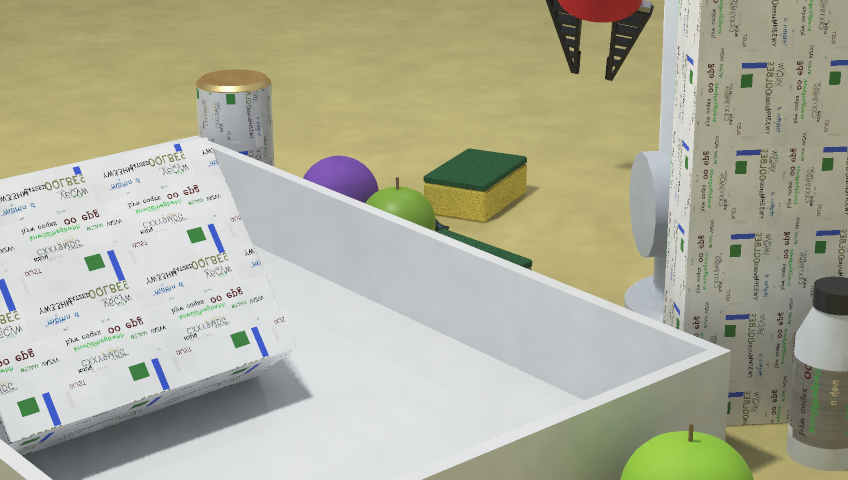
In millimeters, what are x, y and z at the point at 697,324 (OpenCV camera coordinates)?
(173, 53, 1015)

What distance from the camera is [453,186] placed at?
141.1cm

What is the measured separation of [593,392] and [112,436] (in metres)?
0.32

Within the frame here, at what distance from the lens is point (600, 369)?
1054 millimetres

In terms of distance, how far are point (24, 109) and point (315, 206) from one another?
619 millimetres

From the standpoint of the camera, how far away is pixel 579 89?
182.7 centimetres

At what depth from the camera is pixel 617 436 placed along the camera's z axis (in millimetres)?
924

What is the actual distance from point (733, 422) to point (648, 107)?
0.76m

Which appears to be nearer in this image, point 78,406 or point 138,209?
point 78,406

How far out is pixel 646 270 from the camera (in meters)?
1.30

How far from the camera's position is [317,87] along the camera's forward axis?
1.84m

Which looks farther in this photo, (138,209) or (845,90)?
(138,209)

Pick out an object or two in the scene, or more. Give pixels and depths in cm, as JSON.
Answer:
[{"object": "sponge", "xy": [476, 184], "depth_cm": 140.0}]

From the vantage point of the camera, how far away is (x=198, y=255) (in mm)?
1052

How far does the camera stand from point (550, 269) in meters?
1.30

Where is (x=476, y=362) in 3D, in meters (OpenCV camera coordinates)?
(0.037, 0.086, 1.131)

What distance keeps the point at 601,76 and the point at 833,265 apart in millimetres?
896

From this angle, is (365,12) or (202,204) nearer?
(202,204)
